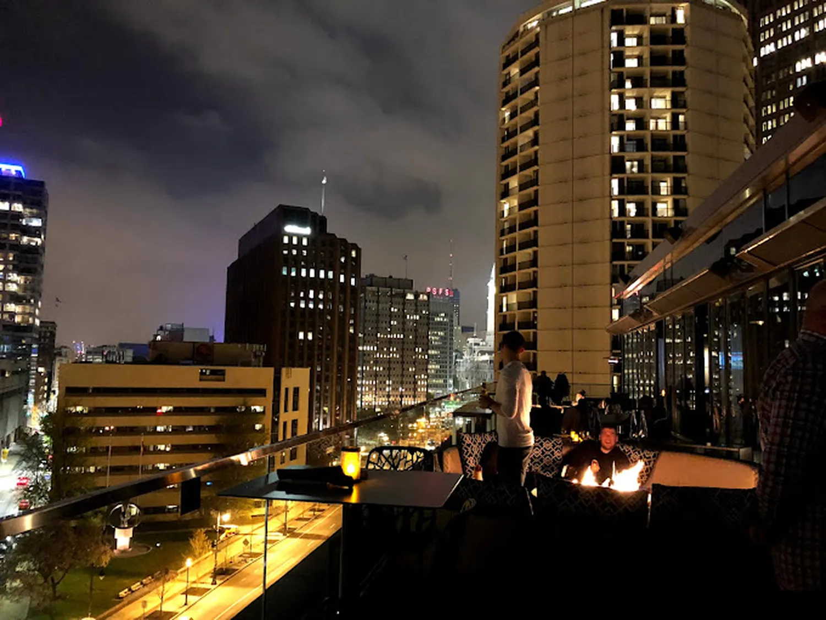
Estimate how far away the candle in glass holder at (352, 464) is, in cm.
329.5
